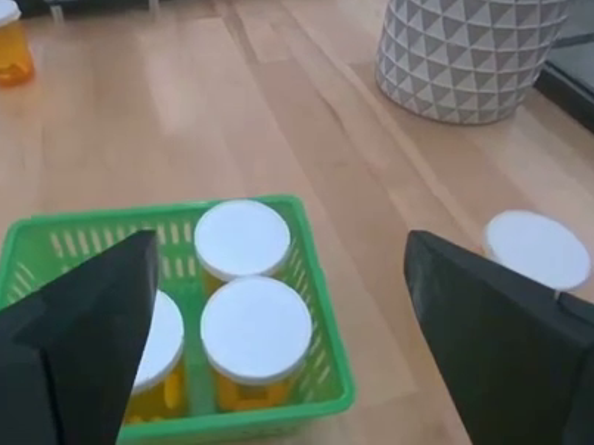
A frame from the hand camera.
The round white cap at x=240, y=230 is roughly 45 millimetres across.
From where the picture was taken, the round white cap at x=240, y=230 is about 227 millimetres away.
distance from the basket at x=52, y=240 to the round white cap at x=240, y=230 is roughly 102 millimetres
